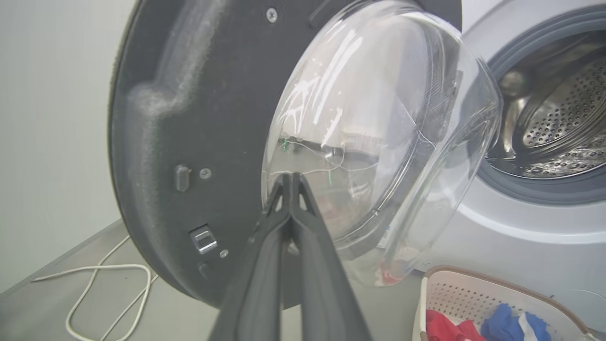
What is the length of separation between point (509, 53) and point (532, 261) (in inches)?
17.35

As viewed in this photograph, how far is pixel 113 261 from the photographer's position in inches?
28.01

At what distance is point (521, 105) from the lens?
2.219ft

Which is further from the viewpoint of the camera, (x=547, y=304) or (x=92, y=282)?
(x=92, y=282)

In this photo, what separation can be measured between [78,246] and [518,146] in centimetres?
149.6

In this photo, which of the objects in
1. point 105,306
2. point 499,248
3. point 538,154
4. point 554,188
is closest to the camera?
point 554,188

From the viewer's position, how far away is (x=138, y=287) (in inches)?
24.90

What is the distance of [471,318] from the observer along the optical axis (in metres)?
0.51

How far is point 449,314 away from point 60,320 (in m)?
0.95

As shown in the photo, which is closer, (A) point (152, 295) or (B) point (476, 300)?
(B) point (476, 300)

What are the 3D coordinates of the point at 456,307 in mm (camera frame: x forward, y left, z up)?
(520, -358, -328)

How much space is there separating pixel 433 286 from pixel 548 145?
599 millimetres

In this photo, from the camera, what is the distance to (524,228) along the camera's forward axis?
471 millimetres

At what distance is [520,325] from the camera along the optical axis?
16.76 inches

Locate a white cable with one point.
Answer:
(92,282)

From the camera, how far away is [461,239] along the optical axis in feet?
1.75

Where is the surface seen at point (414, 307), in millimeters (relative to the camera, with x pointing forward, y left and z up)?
(567, -280, -353)

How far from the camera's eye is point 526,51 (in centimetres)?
35.5

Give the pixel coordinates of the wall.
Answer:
(47, 118)
